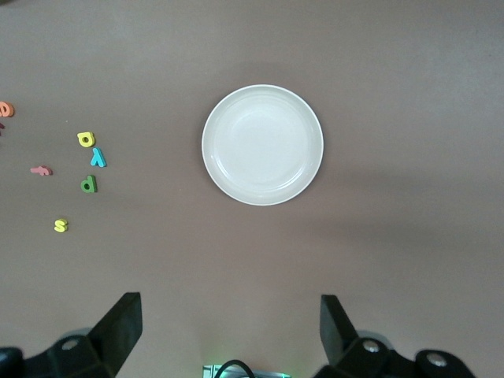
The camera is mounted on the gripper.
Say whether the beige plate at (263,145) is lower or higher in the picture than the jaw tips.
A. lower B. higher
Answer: B. higher
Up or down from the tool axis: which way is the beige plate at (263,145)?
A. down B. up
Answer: B. up
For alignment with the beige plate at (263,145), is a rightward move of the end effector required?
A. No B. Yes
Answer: B. Yes
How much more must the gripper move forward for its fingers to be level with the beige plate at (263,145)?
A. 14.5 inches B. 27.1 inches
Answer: A. 14.5 inches
